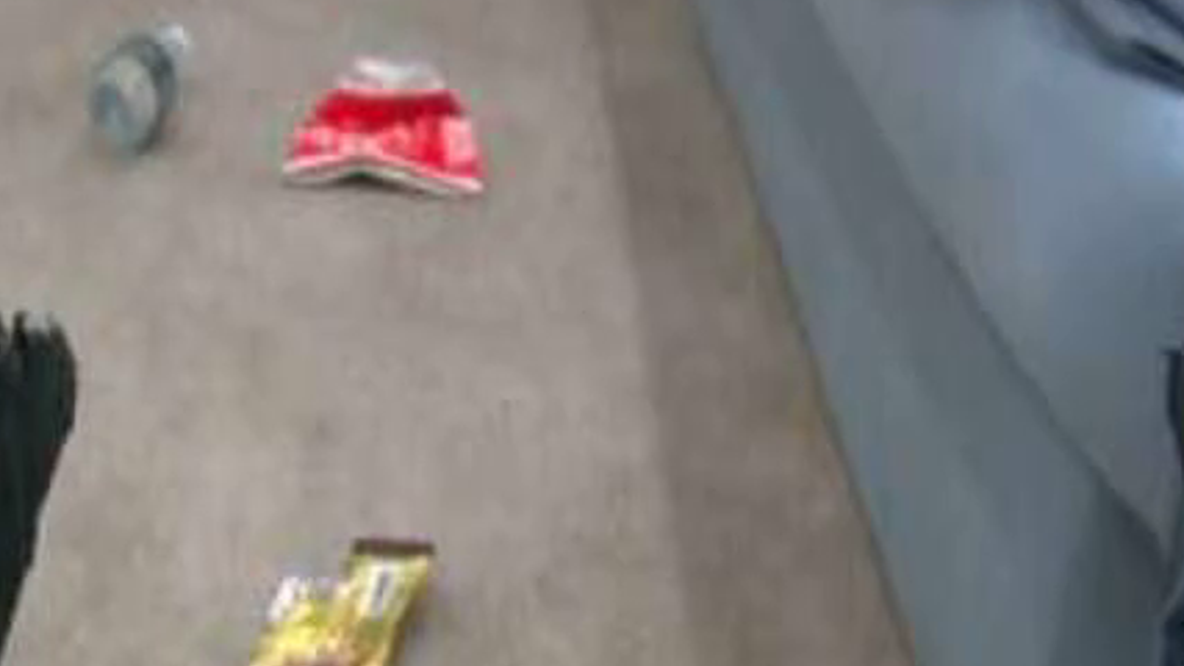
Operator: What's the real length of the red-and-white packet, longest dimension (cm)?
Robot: 14.8 centimetres
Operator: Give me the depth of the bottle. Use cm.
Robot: 115.7 centimetres
